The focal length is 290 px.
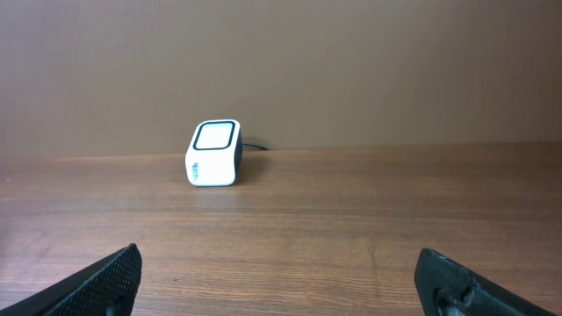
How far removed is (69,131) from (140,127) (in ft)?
0.612

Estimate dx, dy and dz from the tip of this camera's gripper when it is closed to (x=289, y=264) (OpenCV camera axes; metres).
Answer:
(0.013, 0.092, 0.242)

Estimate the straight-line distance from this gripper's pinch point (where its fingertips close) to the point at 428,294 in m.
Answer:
0.047

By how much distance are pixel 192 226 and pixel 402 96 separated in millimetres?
455

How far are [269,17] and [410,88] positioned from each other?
11.89 inches

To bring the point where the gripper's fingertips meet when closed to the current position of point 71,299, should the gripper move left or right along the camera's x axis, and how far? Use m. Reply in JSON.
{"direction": "left", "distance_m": 0.047}

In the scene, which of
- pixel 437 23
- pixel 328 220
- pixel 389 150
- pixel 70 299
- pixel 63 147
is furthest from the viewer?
pixel 63 147

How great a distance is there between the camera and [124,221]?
1.446ft

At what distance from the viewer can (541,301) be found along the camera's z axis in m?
0.270

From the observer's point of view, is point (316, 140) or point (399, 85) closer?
point (399, 85)

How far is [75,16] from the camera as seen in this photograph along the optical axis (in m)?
0.559

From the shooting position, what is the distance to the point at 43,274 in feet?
1.155

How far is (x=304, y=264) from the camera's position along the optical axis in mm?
335

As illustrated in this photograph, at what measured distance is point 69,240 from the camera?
407 millimetres

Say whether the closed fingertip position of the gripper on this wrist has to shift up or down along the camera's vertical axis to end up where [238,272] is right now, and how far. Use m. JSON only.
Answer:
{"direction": "down", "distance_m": 0.100}

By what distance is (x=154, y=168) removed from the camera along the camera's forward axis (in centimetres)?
61.0

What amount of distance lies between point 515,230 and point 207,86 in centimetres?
56.1

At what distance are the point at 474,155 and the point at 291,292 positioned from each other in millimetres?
457

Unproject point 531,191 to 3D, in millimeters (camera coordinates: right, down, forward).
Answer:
(381, 52, 424)

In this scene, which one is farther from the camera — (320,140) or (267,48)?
(320,140)

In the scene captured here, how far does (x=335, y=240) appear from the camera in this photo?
36.7cm

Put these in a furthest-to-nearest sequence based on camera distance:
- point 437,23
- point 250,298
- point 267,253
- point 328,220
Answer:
point 437,23 → point 328,220 → point 267,253 → point 250,298

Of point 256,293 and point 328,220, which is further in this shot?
point 328,220

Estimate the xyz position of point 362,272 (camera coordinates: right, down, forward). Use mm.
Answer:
(94, 129, 317)

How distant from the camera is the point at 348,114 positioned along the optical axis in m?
0.589

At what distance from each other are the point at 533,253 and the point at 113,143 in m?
0.787

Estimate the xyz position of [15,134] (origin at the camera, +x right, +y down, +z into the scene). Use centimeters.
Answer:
(-65.2, -5.5, 69.9)
